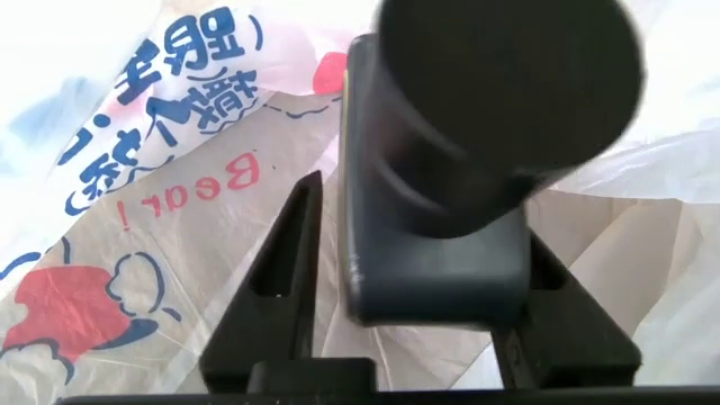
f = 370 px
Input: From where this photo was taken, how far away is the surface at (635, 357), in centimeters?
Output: 7.0
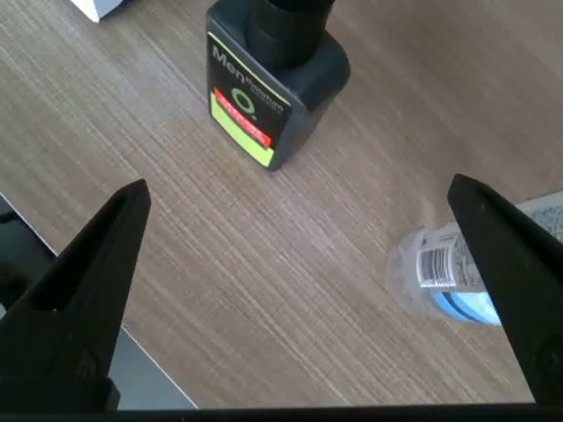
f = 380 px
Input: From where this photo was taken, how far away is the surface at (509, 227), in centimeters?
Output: 9.6
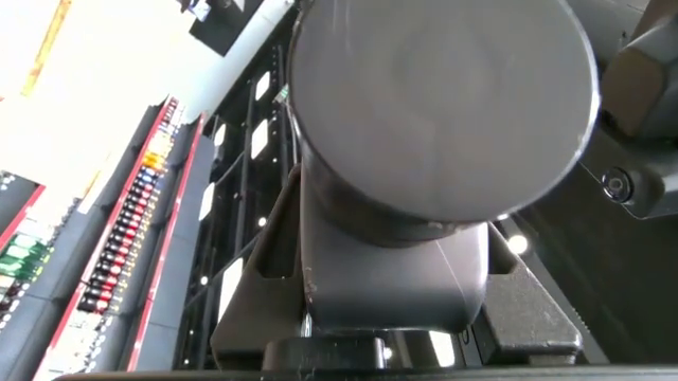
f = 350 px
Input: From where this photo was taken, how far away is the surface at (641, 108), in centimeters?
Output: 16.6
